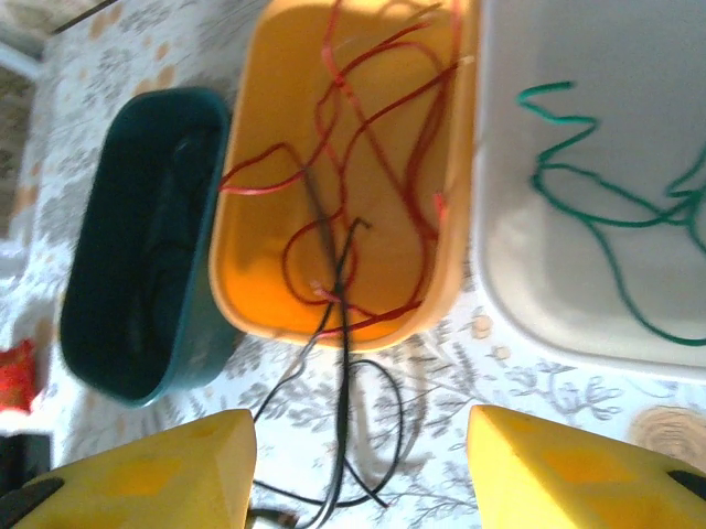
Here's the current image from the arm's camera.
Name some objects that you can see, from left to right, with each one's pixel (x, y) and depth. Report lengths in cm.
- red plastic packet: [18, 390], 47.5 cm
- dark green plastic bin: [141, 322], 40.7 cm
- orange plastic bin: [285, 76], 32.0 cm
- red wire: [328, 107], 33.5 cm
- white plastic bin: [637, 66], 23.2 cm
- green wire: [686, 212], 20.9 cm

